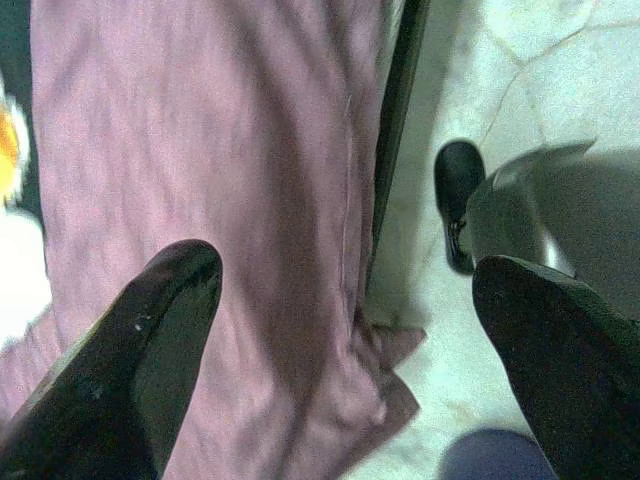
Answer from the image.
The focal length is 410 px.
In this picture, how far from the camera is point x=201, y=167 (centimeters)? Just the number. 16.3
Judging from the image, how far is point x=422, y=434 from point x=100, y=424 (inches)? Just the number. 29.7
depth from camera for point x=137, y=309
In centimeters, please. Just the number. 6.7
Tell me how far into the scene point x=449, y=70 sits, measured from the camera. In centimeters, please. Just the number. 56.7
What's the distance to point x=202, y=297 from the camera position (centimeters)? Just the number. 9.2
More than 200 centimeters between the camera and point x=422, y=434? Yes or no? no
